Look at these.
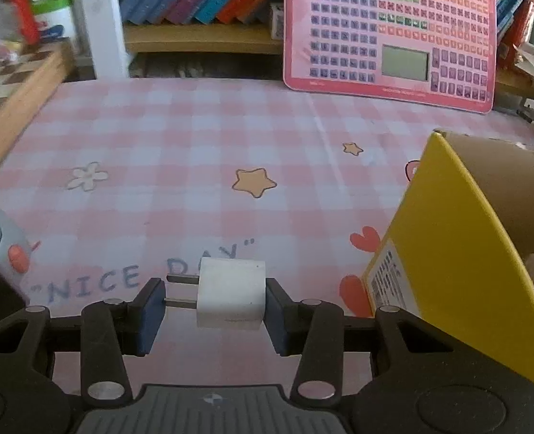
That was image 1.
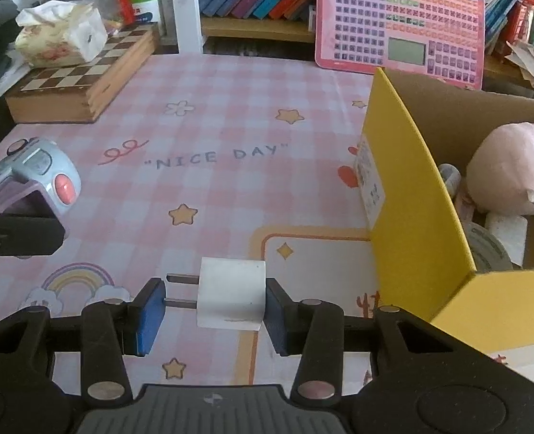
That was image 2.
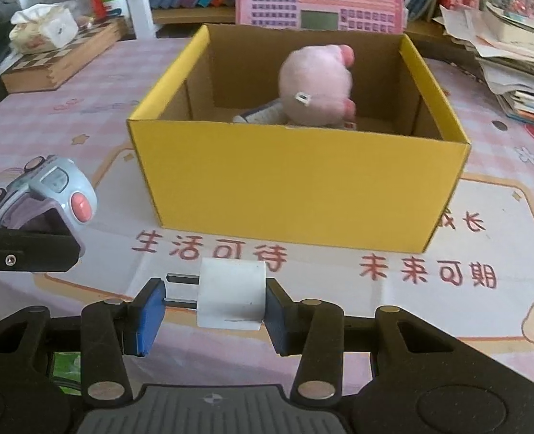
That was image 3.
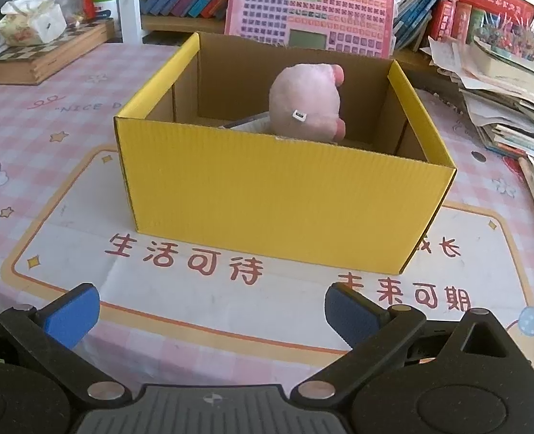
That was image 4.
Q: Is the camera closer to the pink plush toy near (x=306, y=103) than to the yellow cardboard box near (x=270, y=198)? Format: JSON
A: {"result": false}
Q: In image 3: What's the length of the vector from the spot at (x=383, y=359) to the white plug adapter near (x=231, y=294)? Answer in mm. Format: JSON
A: {"result_mm": 71}
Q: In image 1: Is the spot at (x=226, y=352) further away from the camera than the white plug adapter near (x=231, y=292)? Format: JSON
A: {"result": true}
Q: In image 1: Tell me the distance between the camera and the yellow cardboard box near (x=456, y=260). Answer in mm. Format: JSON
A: {"result_mm": 138}
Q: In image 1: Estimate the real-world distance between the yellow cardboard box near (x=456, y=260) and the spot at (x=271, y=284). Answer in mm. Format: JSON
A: {"result_mm": 81}
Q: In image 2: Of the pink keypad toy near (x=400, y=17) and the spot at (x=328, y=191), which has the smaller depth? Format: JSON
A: {"result": "spot at (x=328, y=191)"}
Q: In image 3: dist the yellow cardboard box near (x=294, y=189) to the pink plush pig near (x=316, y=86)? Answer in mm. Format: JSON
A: {"result_mm": 108}
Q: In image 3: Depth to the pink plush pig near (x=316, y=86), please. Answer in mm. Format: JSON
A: {"result_mm": 306}
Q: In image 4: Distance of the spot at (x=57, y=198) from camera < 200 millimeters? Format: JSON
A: {"result": false}
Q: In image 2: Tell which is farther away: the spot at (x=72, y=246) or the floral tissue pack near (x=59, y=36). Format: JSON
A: {"result": "floral tissue pack near (x=59, y=36)"}
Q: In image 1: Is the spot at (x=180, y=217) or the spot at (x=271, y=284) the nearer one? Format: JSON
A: {"result": "spot at (x=271, y=284)"}
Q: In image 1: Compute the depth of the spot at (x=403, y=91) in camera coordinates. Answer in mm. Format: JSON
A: {"result_mm": 415}
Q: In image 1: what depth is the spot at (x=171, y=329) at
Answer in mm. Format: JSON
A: {"result_mm": 200}
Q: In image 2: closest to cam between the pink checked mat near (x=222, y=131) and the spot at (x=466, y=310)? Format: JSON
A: {"result": "spot at (x=466, y=310)"}
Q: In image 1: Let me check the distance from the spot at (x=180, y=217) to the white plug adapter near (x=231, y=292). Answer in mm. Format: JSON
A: {"result_mm": 140}
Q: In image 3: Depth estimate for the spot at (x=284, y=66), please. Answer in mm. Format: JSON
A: {"result_mm": 329}
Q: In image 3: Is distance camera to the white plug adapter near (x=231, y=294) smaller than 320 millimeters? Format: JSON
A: {"result": true}
